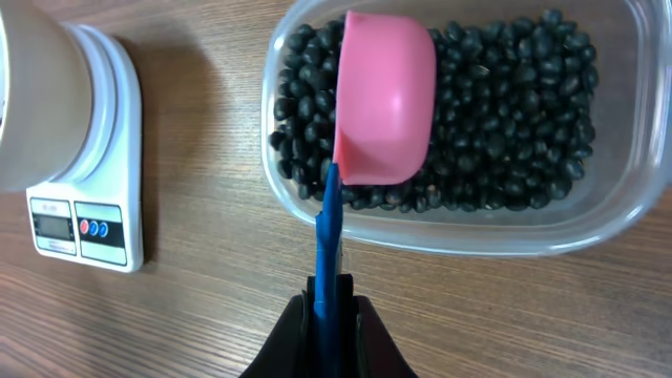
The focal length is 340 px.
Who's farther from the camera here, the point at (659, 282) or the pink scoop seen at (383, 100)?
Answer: The point at (659, 282)
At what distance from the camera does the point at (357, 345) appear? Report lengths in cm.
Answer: 7.1 centimeters
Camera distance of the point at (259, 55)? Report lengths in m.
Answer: 0.256 meters
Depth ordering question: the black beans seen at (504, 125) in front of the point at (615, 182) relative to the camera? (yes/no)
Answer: No
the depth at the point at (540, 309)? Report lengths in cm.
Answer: 18.8 centimeters
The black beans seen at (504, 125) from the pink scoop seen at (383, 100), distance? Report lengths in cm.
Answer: 7.6 centimeters
